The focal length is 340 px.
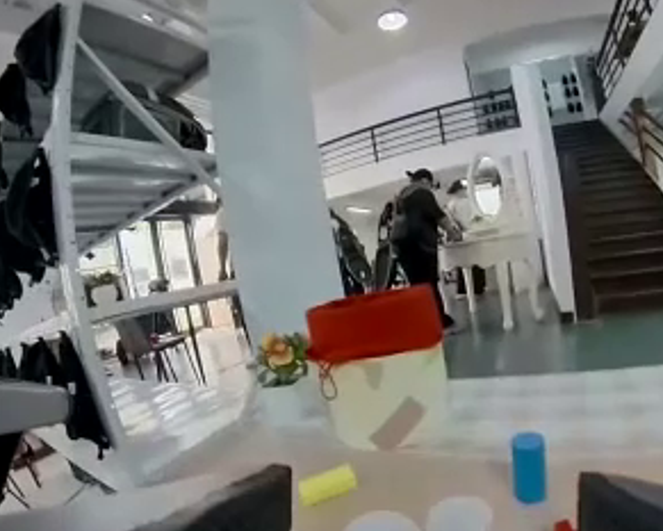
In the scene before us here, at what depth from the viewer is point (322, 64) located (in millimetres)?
6438

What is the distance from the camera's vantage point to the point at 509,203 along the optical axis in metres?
2.786

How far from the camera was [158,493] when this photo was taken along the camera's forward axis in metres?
0.404

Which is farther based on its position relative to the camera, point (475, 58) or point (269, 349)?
point (475, 58)

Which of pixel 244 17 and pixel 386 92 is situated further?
pixel 386 92

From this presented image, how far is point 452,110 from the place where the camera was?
5757 mm

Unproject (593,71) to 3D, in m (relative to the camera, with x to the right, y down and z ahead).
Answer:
(4.269, -3.591, 4.489)

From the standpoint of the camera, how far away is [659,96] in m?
2.896

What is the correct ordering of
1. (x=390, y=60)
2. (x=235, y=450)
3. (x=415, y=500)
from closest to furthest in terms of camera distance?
(x=415, y=500)
(x=235, y=450)
(x=390, y=60)

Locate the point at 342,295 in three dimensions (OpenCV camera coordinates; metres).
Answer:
(0.036, 0.098, 1.152)

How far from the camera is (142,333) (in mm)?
2696

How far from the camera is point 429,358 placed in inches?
15.97

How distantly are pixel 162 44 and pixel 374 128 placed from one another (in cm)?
568.6

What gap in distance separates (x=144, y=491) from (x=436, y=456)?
1.326 ft

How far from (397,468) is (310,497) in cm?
10.2

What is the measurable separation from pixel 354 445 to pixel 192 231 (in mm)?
5851

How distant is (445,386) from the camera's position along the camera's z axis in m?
0.425

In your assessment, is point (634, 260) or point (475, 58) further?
point (475, 58)

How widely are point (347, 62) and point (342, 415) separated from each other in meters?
7.118

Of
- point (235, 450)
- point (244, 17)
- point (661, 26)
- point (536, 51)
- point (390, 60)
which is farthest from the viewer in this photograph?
point (390, 60)

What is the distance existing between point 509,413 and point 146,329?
2978 mm

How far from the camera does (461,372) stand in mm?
1880

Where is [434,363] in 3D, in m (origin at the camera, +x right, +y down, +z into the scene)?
(0.127, 0.125, 0.410)
